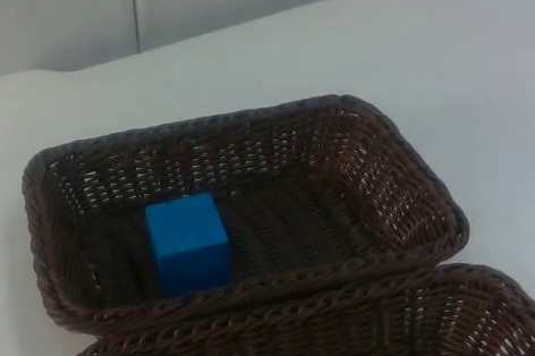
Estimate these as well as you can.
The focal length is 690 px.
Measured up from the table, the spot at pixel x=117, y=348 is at 5.7 centimetres.
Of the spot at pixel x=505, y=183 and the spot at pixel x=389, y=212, the spot at pixel x=505, y=183 is lower.
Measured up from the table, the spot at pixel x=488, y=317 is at 4.2 centimetres.
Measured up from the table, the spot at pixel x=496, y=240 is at 0.0 centimetres.
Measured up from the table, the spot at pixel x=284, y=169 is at 2.0 centimetres.
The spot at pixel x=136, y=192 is 2.5 centimetres above the table.
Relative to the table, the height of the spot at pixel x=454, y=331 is 2.4 centimetres.
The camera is 39.5 centimetres above the table.
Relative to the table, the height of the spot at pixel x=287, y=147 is 3.8 centimetres.
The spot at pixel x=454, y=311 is 3.8 centimetres above the table.
